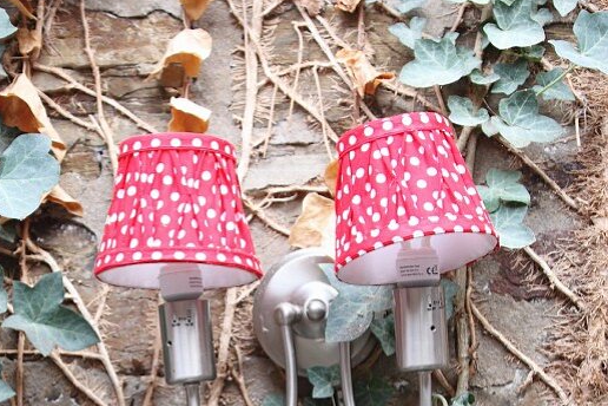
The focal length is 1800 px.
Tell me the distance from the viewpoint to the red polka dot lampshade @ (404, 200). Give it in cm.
134 cm
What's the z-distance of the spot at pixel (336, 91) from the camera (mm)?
1561 mm
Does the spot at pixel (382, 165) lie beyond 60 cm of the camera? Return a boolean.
true
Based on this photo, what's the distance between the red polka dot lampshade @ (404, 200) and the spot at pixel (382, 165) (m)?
0.03 m
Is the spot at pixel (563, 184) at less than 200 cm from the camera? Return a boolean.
true
